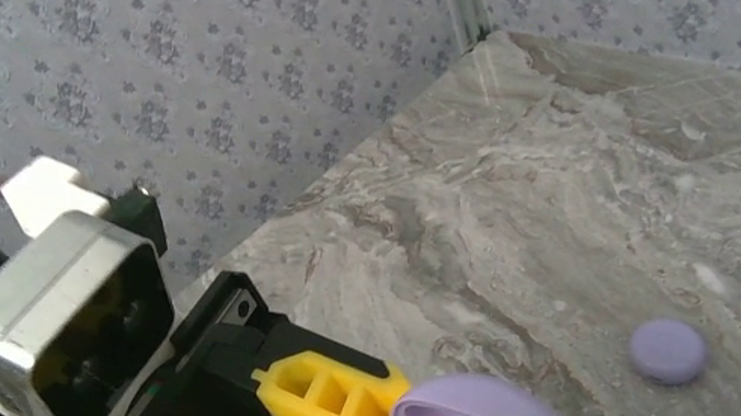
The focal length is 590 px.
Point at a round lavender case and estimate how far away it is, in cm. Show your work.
Location: (667, 351)
Opposite edges: (668, 320), (668, 383)
Span in pixels = 383 - 320 = 63 px
True span ≈ 4.6 cm
Depth = focal length · true span / span in pixels = 590 · 4.6 / 63 = 43.1 cm
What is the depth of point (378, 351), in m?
0.529
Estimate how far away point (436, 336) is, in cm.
51.6
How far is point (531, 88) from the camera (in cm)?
71.4
